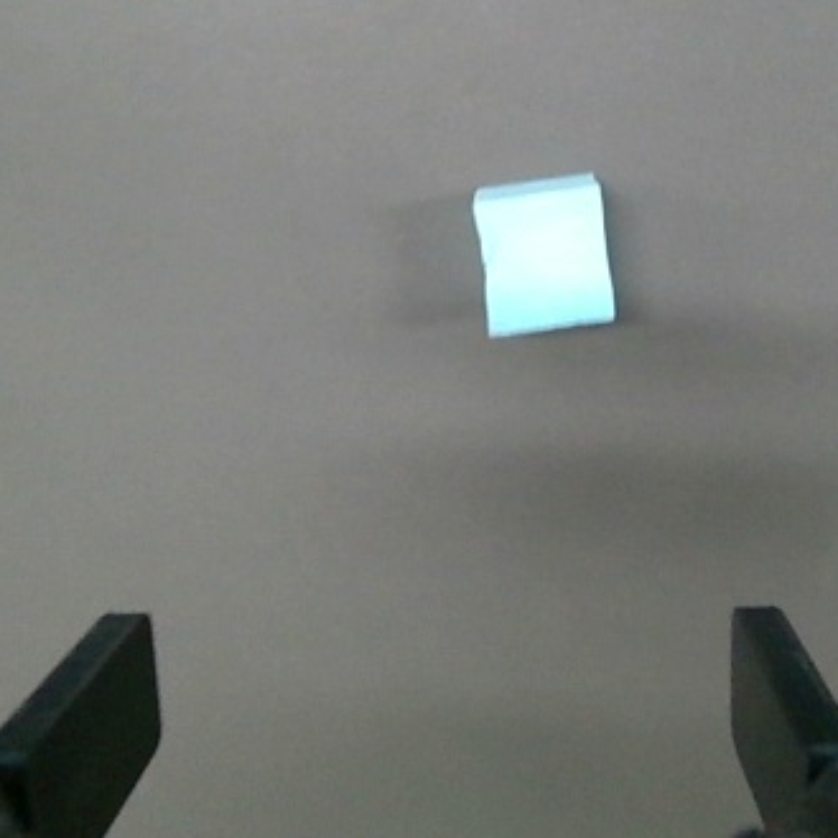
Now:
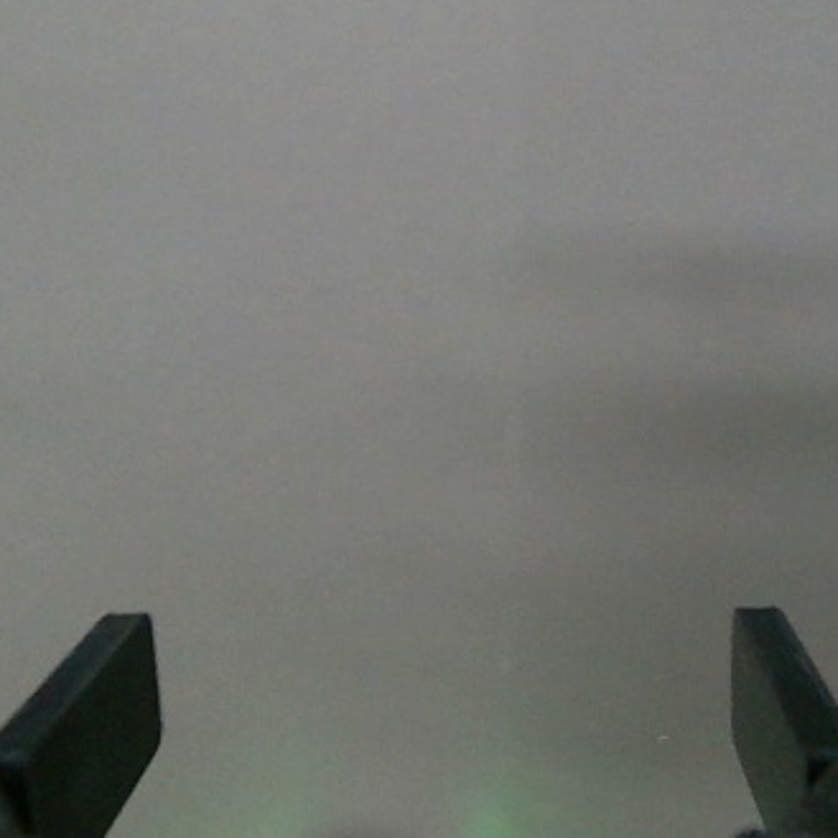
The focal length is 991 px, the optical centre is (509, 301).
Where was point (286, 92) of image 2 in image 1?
[647, 186]
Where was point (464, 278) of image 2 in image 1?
[808, 395]
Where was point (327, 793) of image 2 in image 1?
out of view
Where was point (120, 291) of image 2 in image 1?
[430, 386]
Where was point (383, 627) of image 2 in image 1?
[660, 768]
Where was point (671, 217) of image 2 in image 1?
out of view
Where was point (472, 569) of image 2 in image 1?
hidden
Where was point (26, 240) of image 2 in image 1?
[334, 324]
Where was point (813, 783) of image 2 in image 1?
on the gripper
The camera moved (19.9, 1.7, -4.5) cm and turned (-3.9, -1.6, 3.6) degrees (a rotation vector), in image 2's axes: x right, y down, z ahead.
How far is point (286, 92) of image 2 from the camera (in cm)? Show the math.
In image 1: (647, 186)
Lens distortion: small
With the camera's turn undone = (647, 186) rotated by (3.9, 1.6, -3.6) degrees = (667, 107)
Parallax in x = 667 - 286 = 381 px
Pixels from centre = 667 - 509 = 158 px
Depth = (focal length * move right - pixels from centre * move ahead) / parallax = (991 * 19.9 - 158 * (-4.5)) / 381 = (19720.9 - (-711)) / 381 = 20431.9 / 381 = 53.6 cm
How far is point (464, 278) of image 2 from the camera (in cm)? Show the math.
In image 1: (808, 395)
Lens distortion: small
With the camera's turn undone = (808, 395) rotated by (3.9, 1.6, -3.6) degrees = (841, 308)
Parallax in x = 841 - 464 = 377 px
Pixels from centre = 841 - 509 = 332 px
Depth = (focal length * move right - pixels from centre * move ahead) / parallax = (991 * 19.9 - 332 * (-4.5)) / 377 = (19720.9 - (-1494)) / 377 = 21214.9 / 377 = 56.3 cm
